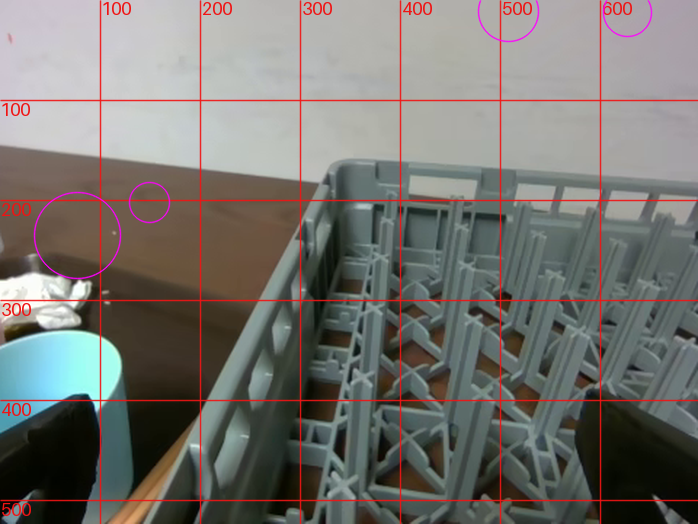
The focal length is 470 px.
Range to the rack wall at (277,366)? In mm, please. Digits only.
255
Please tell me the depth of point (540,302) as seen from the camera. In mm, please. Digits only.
299
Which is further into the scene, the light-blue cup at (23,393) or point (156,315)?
point (156,315)
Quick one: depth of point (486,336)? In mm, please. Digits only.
347
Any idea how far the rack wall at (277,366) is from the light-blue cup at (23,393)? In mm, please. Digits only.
129
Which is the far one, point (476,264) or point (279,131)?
point (279,131)
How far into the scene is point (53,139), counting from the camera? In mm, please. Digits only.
727
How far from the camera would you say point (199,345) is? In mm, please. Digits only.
355
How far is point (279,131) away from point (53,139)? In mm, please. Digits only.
389
